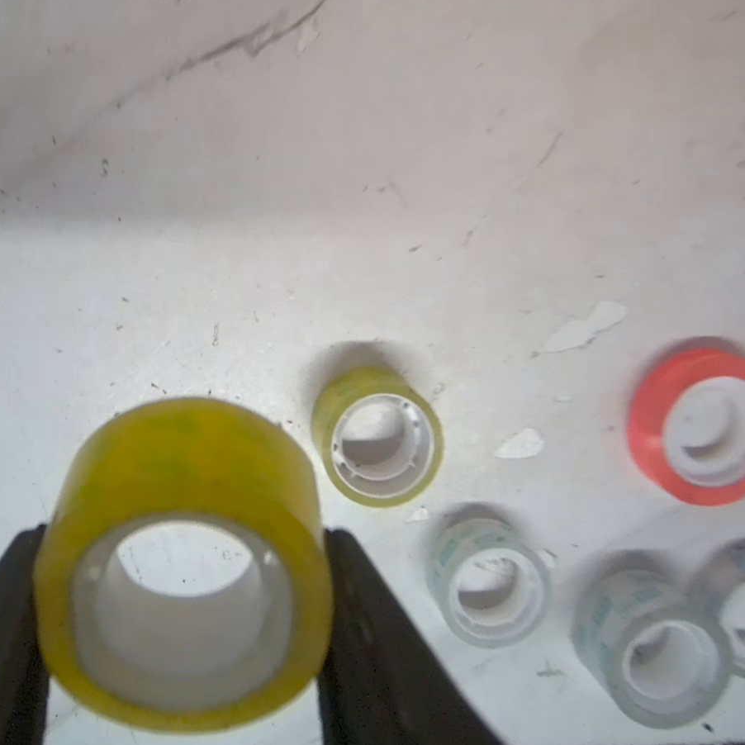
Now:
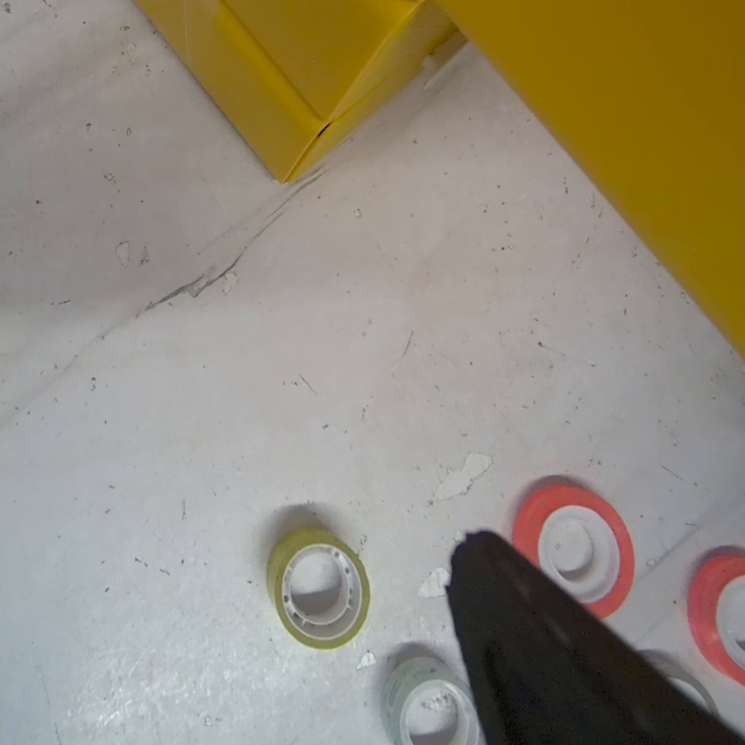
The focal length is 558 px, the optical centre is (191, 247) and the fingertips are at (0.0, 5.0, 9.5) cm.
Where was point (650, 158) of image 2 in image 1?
out of view
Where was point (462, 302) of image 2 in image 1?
[645, 94]
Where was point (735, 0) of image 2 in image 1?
out of view
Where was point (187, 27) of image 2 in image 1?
out of view
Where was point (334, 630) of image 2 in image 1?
[390, 488]
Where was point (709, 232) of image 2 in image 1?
out of view
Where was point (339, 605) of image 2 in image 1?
[398, 460]
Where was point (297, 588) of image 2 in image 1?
[349, 435]
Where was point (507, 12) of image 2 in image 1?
out of view
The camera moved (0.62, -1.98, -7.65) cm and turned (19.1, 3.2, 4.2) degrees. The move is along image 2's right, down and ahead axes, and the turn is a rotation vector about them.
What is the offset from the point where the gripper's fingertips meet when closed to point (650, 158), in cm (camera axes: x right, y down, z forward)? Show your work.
Match in image 1: out of view, so can't triangulate
Estimated depth ~ 12.1 cm
Right of the camera = (x - centre x) * depth / focal length = (650 - 191) * 12.1 / 558 = 10.0 cm
Down from the camera = (y - centre y) * depth / focal length = (158 - 247) * 12.1 / 558 = -1.9 cm
From the fingertips = (right, down, depth) - fingertips = (10.0, -1.9, 12.1) - (0.0, 5.0, 9.5) = (10.0, -6.9, 2.6) cm
Between the fingers? no
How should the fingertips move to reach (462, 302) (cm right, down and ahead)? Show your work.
Match in image 1: (645, 94)
Lens distortion: small
Without the rotation = (645, 94) rotated by (-19.1, -3.2, -4.2) degrees = (574, 257)
Shift in x = 574 - 462 = 112 px
Pixels from centre = 574 - 191 = 383 px
Depth = (focal length * move right - pixels from centre * move ahead) / shift = (558 * 0.62 - 383 * (-7.65)) / 112 = (345.96 - (-2929.95)) / 112 = 3275.91 / 112 = 29.2 cm
Right of the camera ~ 14.3 cm
Down from the camera ~ 2.7 cm
From the fingertips = (right, down, depth) - fingertips = (14.3, 2.7, 29.2) - (0.0, 5.0, 9.5) = (14.3, -2.3, 19.7) cm
Between the fingers? no
